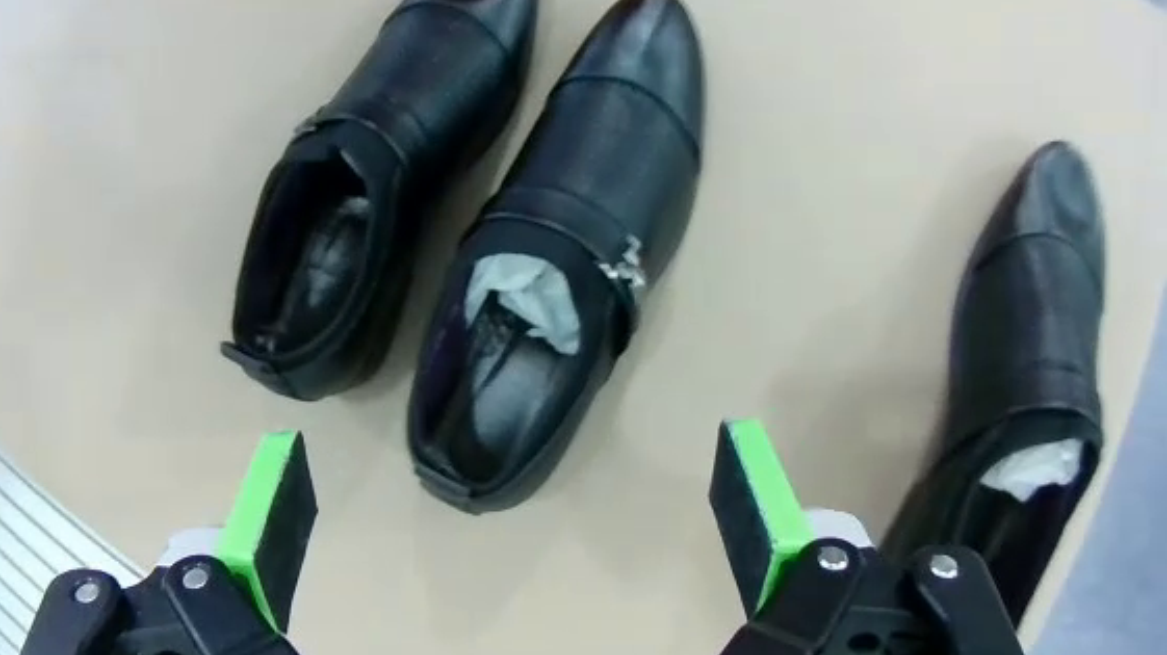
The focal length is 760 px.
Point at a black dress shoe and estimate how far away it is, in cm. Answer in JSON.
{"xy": [429, 96], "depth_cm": 35.1}
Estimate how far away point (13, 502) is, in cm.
57.9
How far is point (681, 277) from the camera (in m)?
0.379
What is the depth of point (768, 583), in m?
0.096
